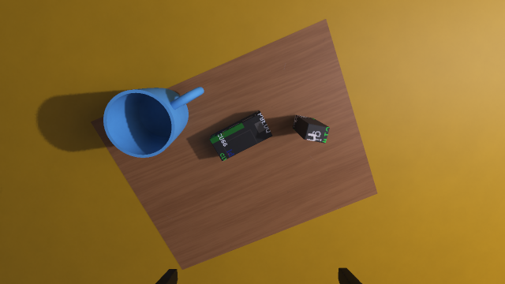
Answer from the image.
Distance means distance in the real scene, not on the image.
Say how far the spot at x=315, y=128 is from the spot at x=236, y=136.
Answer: 10.6 cm
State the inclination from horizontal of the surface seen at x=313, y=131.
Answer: 0 degrees
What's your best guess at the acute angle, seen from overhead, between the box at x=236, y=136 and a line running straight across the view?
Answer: 27 degrees
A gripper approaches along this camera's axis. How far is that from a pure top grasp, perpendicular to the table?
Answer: 16 degrees
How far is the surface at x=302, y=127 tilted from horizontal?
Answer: 90 degrees
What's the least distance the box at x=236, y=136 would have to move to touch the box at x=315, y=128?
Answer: 3.3 cm
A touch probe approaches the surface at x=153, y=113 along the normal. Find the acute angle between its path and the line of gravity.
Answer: 0 degrees
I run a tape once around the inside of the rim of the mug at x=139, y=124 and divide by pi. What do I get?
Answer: 6.9 cm
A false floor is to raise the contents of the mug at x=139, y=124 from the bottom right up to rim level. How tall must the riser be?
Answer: 8.1 cm
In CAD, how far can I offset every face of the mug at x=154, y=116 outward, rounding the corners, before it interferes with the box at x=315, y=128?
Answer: 13.1 cm
